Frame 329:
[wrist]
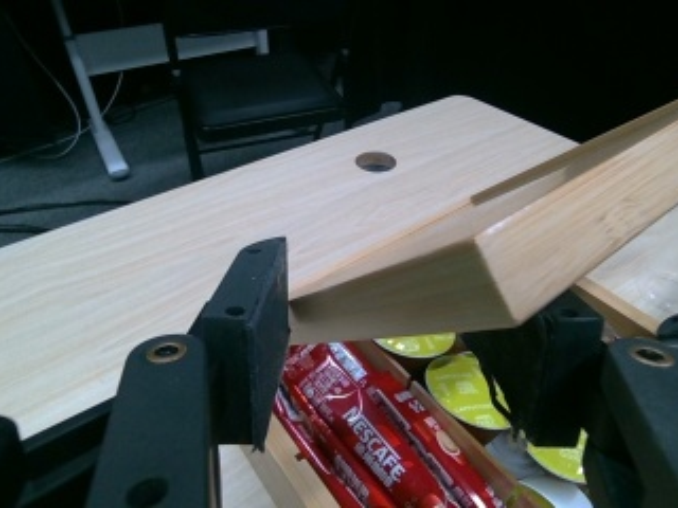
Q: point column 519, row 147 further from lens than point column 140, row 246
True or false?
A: True.
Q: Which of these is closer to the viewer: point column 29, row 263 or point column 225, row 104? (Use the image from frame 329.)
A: Point column 29, row 263.
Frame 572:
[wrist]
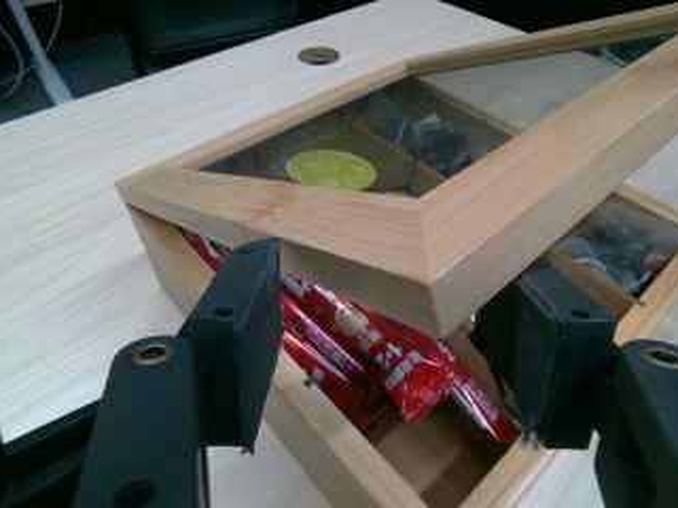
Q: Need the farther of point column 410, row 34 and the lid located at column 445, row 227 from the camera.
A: Point column 410, row 34.
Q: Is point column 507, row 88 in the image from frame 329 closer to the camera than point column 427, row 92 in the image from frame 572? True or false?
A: False.
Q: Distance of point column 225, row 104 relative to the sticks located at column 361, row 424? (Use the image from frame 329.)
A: 111.6 cm.
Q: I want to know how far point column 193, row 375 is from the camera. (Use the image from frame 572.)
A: 6.3 cm.
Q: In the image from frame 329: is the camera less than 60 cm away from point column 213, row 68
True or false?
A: False.
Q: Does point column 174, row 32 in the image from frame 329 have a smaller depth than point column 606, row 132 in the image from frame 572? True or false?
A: False.
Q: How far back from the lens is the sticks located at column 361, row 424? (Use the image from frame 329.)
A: 21.7 cm.
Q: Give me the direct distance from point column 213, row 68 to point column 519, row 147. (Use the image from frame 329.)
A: 107.5 cm.
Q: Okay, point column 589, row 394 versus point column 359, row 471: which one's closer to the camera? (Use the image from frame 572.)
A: Point column 589, row 394.
